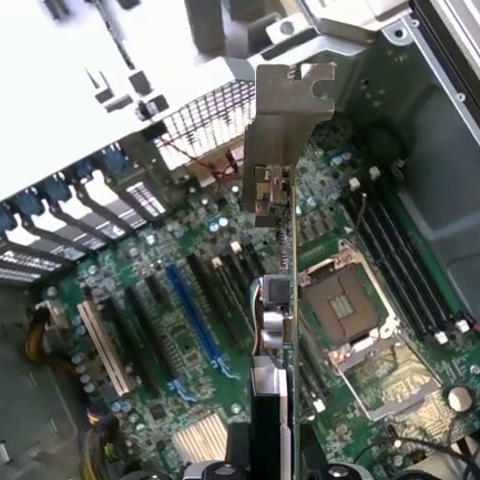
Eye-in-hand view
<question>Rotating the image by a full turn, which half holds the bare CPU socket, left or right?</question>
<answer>right</answer>
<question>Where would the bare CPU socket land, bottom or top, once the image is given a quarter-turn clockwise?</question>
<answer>bottom</answer>
